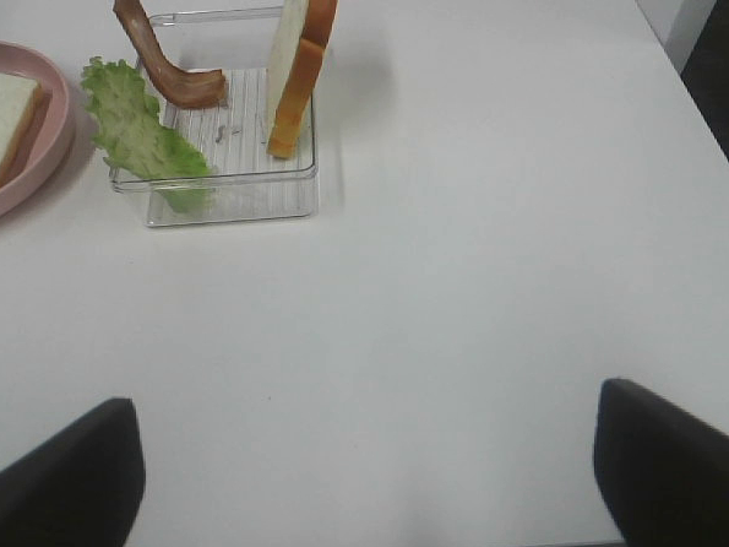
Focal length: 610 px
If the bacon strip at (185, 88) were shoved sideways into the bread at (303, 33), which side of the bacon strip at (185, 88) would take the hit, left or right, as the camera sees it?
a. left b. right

b

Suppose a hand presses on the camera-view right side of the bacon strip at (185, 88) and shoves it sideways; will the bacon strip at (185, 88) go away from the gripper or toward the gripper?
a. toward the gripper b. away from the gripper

b

